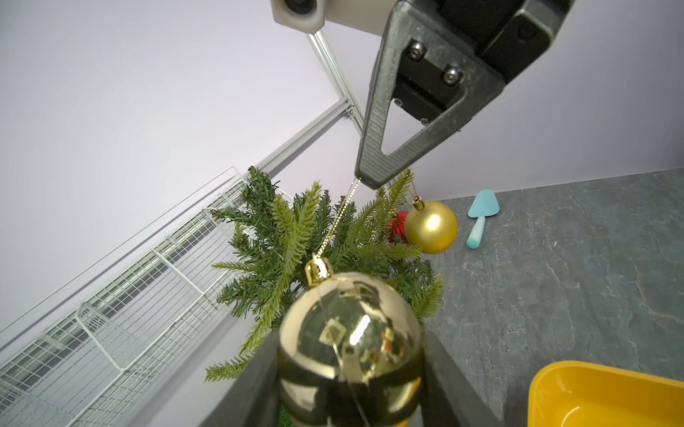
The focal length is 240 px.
Set the gripper width for the shiny bauble seen at (431, 227): how wide is it in inches? Return JSON. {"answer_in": 2.2}
Estimate the distance from the camera to the blue trowel. [inches] Return JSON. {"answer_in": 24.4}
